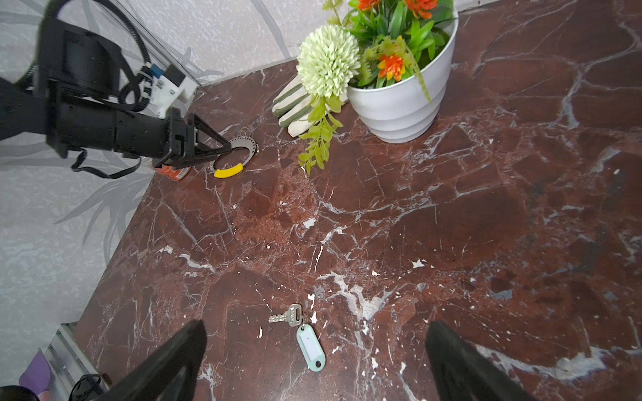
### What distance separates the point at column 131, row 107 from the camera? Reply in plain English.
Around 31.1 cm.

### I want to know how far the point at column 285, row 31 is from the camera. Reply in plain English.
Looks like 53.4 cm.

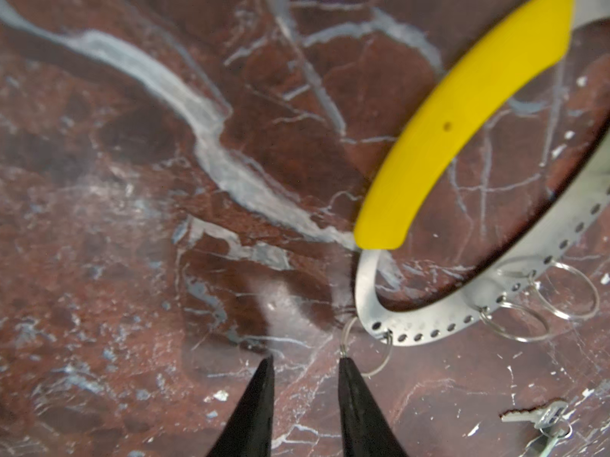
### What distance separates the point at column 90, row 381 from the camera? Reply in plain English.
Around 9.2 cm.

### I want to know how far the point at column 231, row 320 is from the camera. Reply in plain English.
Looks like 9.3 cm.

